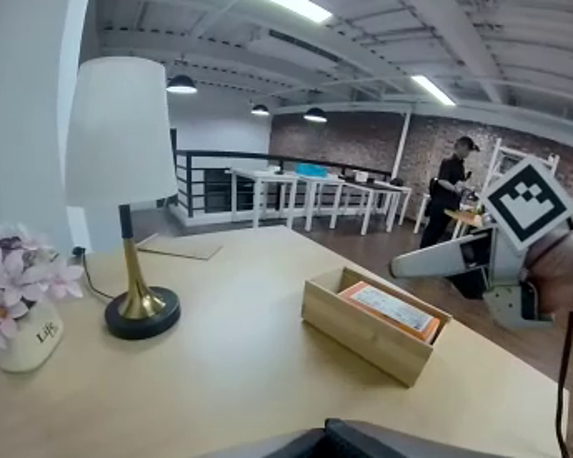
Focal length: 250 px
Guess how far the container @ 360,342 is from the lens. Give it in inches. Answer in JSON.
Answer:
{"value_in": 13.1}
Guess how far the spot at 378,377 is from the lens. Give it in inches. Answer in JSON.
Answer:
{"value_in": 11.7}
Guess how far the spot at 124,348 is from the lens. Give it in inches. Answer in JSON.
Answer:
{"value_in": 12.5}
